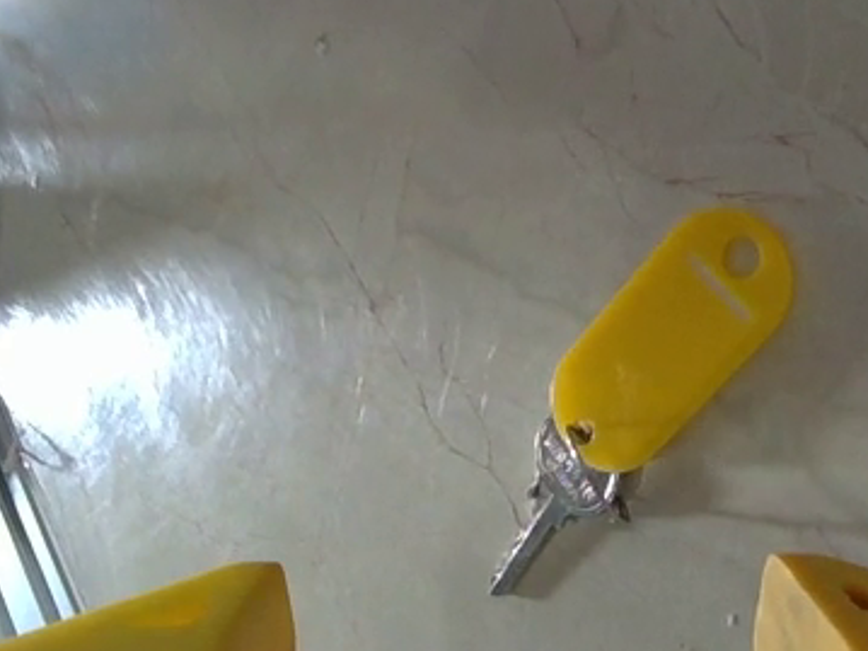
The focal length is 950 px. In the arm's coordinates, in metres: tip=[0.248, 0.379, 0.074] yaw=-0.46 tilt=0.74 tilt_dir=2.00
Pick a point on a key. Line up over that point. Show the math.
Key: at (675, 337)
Where the gripper would land: (755, 478)
Error right in the image: about -0.011 m
Error up in the image: about 0.022 m
Image right, in the arm's axes = (cos(yaw), sin(yaw)) = (cos(-0.46), sin(-0.46)) = (0.896, -0.444)
Image up, in the arm's axes = (-sin(yaw), cos(yaw)) = (0.444, 0.896)
Move = error right * image right + error up * image up = -0.011 * (0.896, -0.444) + 0.022 * (0.444, 0.896) = (0.000, 0.025) m
New position = tip + move = (0.248, 0.379) + (0.000, 0.025) = (0.248, 0.404) m
Distance to move = sqrt(0.000^2 + 0.025^2) = 0.025 m
Lined up already (within 0.02 m)? 0.025 >= 0.02, so no
